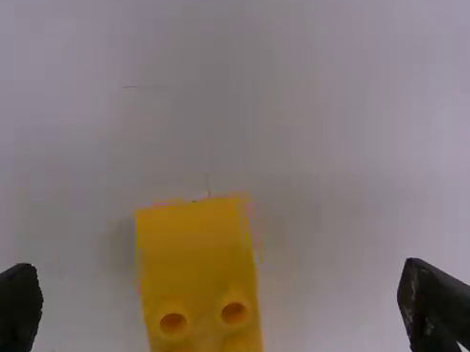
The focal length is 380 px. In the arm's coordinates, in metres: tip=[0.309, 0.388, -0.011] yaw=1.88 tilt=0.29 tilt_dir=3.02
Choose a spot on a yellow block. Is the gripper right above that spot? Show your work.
Yellow block: at (199, 267)
Going straight down, the gripper lands at: (217, 283)
Gap right in the picture ~ -0.004 m
Gap up in the picture ~ 0.006 m
Picture right, in the arm's axes = (cos(yaw), sin(yaw)) = (cos(1.88), sin(1.88)) = (-0.304, 0.953)
Picture up, in the arm's axes = (-sin(yaw), cos(yaw)) = (-0.953, -0.304)
Move = gap right * picture right + gap up * picture up = -0.004 * (-0.304, 0.953) + 0.006 * (-0.953, -0.304) = (-0.005, -0.006) m
Goal = tip + move = (0.309, 0.388) + (-0.005, -0.006) = (0.304, 0.382) m
Length of the move = sqrt((-0.005)**2 + (-0.006)**2) = 0.008 m
Lined up (within 0.02 m)? 0.008 < 0.02, so yes
